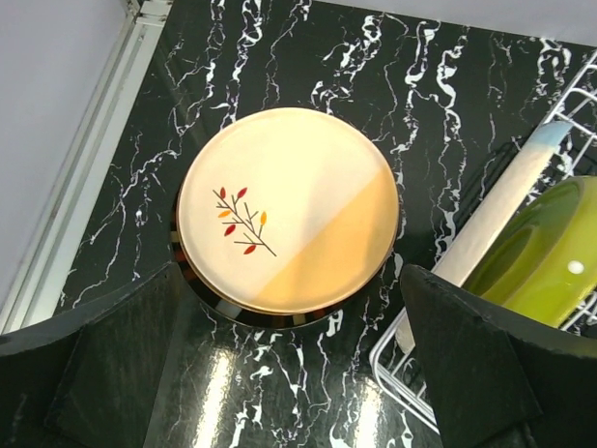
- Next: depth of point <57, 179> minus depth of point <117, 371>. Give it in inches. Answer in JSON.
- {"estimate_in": 14.4}
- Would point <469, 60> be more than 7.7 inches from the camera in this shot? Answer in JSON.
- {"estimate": true}
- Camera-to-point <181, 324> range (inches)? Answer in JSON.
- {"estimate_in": 15.2}
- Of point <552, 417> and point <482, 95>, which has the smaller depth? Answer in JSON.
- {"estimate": "point <552, 417>"}
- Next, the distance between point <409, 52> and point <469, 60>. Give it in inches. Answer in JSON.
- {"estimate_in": 3.1}
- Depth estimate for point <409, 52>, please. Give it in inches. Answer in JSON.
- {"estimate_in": 19.1}
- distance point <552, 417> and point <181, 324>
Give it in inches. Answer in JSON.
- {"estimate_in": 14.4}
